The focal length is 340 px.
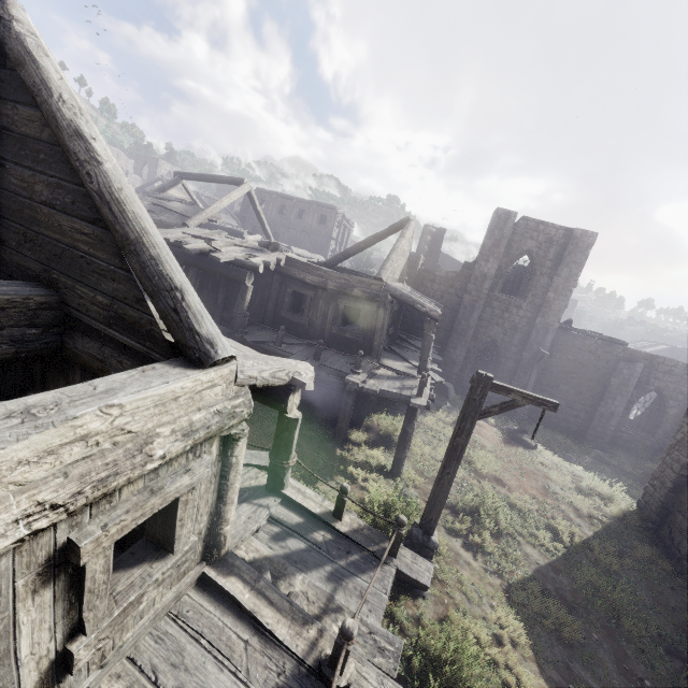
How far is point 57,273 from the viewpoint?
424 cm

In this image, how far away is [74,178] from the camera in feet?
13.1

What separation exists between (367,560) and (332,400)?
882 cm

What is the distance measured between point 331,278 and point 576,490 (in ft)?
42.2

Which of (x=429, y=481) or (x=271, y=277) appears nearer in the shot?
(x=429, y=481)

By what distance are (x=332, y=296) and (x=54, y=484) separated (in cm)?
1224

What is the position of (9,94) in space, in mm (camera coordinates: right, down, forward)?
(-4194, -3130, 4309)

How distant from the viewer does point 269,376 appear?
4.50 metres

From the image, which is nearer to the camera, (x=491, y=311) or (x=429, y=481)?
(x=429, y=481)

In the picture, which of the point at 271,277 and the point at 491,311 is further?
the point at 491,311

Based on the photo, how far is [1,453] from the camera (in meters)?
1.95

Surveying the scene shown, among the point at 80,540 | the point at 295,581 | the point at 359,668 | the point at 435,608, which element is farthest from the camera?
the point at 435,608

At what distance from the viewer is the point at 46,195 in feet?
13.8

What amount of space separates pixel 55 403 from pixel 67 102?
3.65m

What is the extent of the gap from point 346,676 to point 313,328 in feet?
37.5

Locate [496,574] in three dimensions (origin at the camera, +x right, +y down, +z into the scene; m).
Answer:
(3.99, 6.05, 9.03)

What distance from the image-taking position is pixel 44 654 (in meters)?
2.68

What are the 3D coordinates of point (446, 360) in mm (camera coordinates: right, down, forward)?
(7004, 1137, 23469)

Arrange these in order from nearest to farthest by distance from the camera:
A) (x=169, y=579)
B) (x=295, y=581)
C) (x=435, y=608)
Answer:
1. (x=169, y=579)
2. (x=295, y=581)
3. (x=435, y=608)

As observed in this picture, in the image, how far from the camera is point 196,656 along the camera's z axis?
12.4 feet

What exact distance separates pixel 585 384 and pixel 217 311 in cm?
2241

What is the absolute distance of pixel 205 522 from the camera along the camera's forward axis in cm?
429

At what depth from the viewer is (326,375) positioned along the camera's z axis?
39.1 ft
